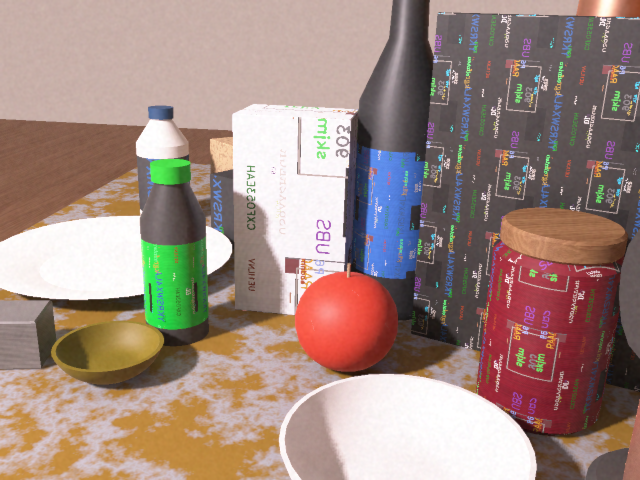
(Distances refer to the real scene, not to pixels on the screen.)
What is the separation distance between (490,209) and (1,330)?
0.368 m

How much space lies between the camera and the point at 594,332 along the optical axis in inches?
15.49

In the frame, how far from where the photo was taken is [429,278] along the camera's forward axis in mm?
529

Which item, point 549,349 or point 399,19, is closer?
point 549,349

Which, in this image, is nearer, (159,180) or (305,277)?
(159,180)

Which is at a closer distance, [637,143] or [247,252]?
[637,143]

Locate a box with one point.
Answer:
[291, 201]

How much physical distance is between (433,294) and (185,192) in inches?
8.42

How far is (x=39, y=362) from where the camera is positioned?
0.478 metres

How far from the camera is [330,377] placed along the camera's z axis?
18.97 inches

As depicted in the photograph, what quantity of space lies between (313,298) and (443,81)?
0.186 m

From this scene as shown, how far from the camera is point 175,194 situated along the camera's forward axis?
0.491 meters

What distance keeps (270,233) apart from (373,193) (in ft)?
0.309

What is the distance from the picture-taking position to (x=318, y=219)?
54.7 centimetres

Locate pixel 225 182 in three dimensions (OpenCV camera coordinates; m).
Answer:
(-0.104, -0.063, 0.718)

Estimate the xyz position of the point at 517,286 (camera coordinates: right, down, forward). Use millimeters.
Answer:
(121, 28, 398)

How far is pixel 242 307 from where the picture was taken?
1.919 feet

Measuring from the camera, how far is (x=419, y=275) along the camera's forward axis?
533 mm

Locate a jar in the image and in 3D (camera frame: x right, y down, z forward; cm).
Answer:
(551, 318), at (13.9, 4.7, 39.0)
